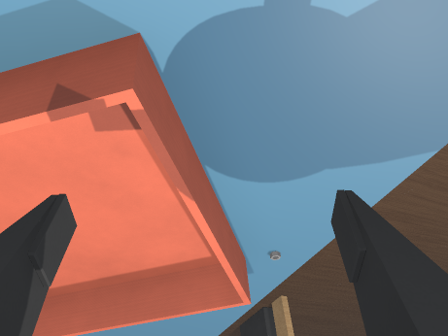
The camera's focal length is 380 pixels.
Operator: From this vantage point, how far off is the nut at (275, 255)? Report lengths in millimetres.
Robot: Maybe 393 millimetres.
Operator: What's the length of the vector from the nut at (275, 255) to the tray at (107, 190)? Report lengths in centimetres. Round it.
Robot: The distance is about 19 centimetres.
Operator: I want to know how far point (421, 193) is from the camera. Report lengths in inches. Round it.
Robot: 62 inches.
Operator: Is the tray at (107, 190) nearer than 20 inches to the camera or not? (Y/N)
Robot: Y
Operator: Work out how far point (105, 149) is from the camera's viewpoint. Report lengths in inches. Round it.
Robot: The camera is 10 inches from point (105, 149).
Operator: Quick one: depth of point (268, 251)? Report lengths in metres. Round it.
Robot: Looks like 0.39 metres.
